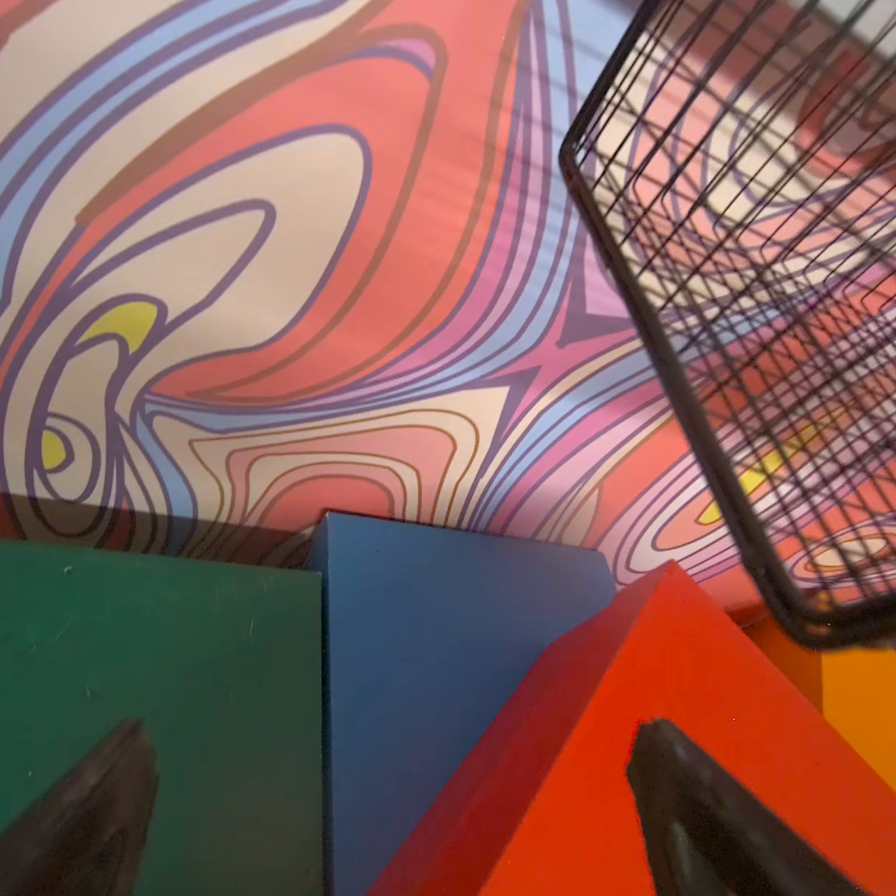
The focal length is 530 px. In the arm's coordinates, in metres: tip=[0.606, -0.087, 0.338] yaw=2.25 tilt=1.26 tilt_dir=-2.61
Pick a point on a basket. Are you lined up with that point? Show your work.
Basket: at (853, 167)
Where the gripper would land if lowered straight down: (203, 885)
Error right in the image ≈ 0.178 m
Error up in the image ≈ 0.211 m
Image right, in the arm's axes = (cos(yaw), sin(yaw)) = (cos(2.25), sin(2.25)) = (-0.628, 0.778)
Image up, in the arm's axes = (-sin(yaw), cos(yaw)) = (-0.778, -0.628)
Move = error right * image right + error up * image up = 0.178 * (-0.628, 0.778) + 0.211 * (-0.778, -0.628) = (-0.276, 0.006) m
Target = tip + move = (0.606, -0.087) + (-0.276, 0.006) = (0.330, -0.081) m
Distance to move = sqrt((-0.276)^2 + 0.006^2) = 0.276 m
Lined up (within 0.02 m)? 0.276 >= 0.02, so no
